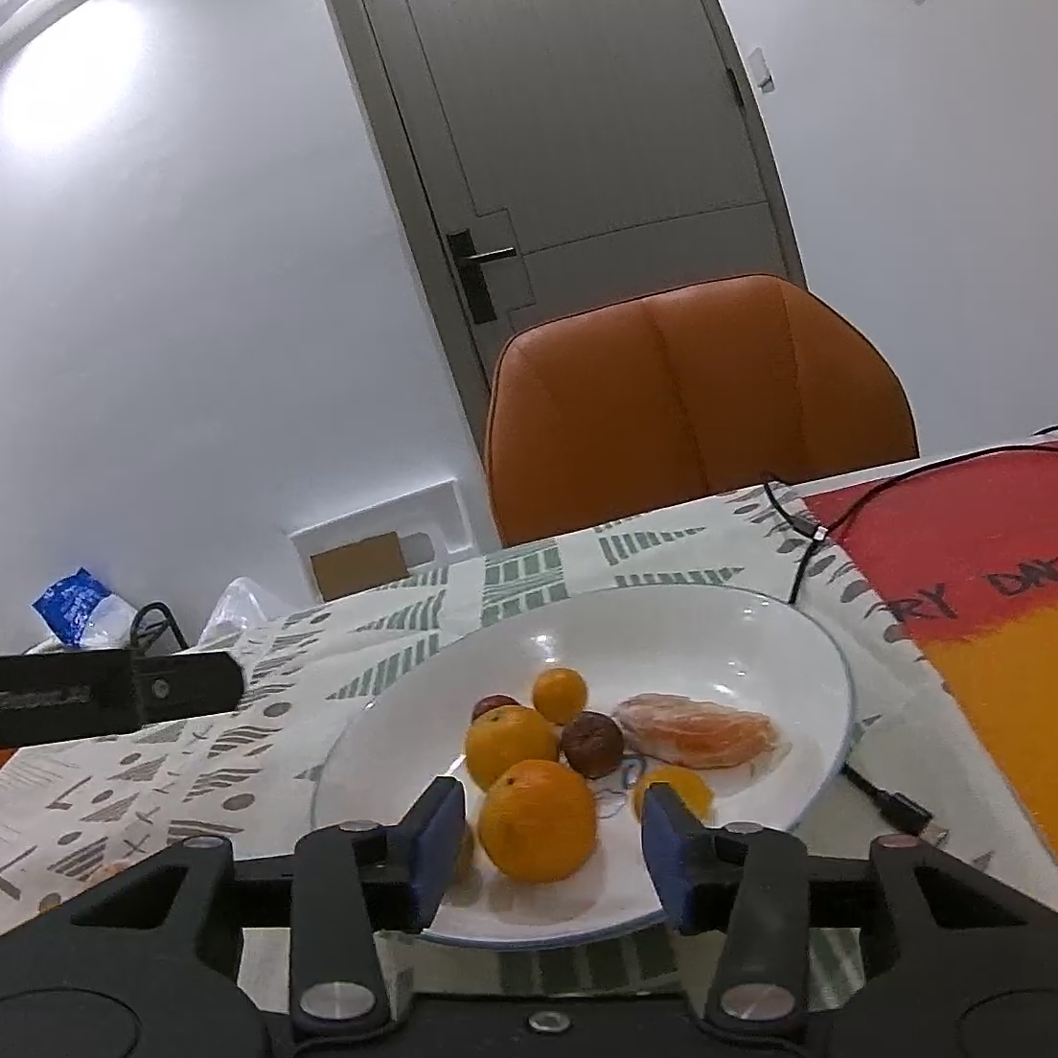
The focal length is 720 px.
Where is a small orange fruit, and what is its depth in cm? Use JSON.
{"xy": [537, 828], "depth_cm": 22.5}
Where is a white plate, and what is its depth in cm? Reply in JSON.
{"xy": [701, 642], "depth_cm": 30.8}
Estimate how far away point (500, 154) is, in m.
1.40
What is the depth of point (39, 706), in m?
0.12
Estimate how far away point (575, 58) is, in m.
1.29
